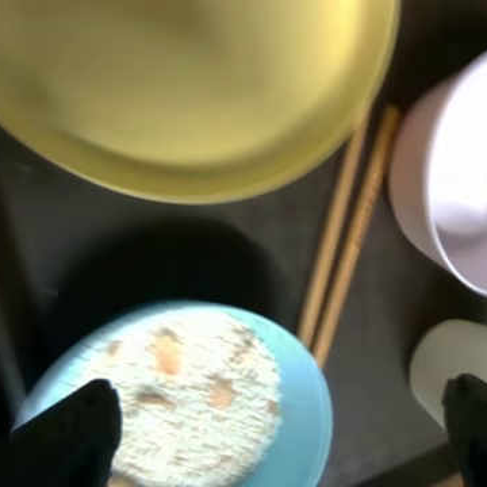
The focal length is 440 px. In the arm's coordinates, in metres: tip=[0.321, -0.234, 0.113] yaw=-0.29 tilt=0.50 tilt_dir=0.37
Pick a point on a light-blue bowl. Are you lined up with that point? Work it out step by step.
Light-blue bowl: at (291, 466)
Spot straight below the gripper: (174, 280)
Gap right in the picture ~ 0.048 m
Gap up in the picture ~ -0.091 m
Picture right, in the arm's axes = (cos(yaw), sin(yaw)) = (cos(-0.29), sin(-0.29)) = (0.958, -0.286)
Picture up, in the arm's axes = (-sin(yaw), cos(yaw)) = (0.286, 0.958)
Move = gap right * picture right + gap up * picture up = 0.048 * (0.958, -0.286) + (-0.091) * (0.286, 0.958) = (0.020, -0.101) m
Goal = tip + move = (0.321, -0.234) + (0.020, -0.101) = (0.341, -0.335) m
Length of the move = sqrt(0.020**2 + (-0.101)**2) = 0.103 m
Lined up (within 0.02 m)? 0.103 >= 0.02, so no
